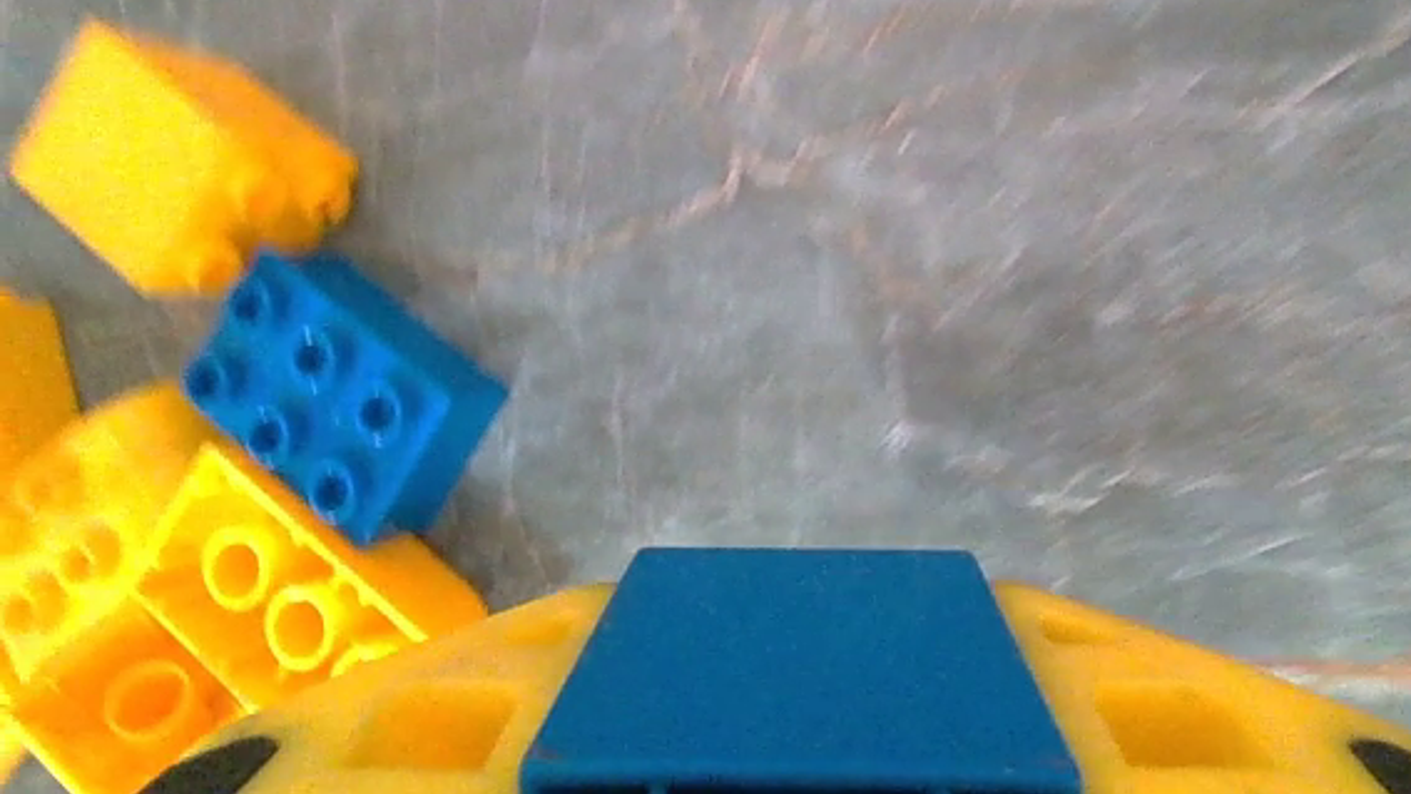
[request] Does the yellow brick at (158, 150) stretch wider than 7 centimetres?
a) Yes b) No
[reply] b
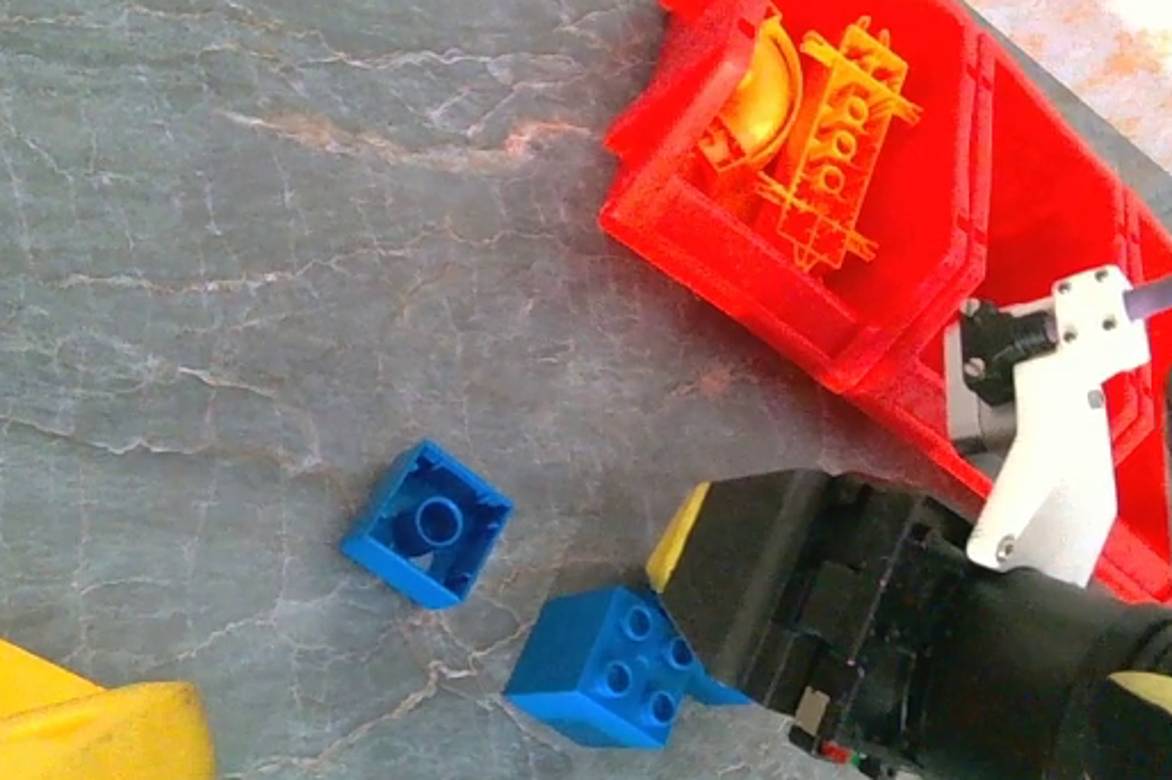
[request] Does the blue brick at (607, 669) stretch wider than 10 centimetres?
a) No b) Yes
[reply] a
